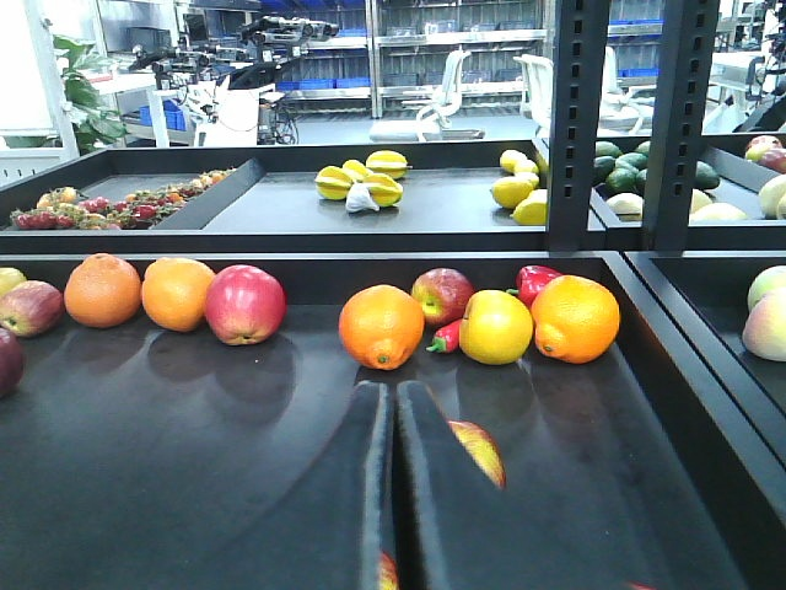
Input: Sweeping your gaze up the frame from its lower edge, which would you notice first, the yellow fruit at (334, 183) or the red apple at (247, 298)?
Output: The red apple
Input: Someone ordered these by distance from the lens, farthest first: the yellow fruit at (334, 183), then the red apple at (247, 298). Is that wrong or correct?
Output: Correct
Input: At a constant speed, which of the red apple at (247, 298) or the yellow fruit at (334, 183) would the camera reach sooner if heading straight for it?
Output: The red apple
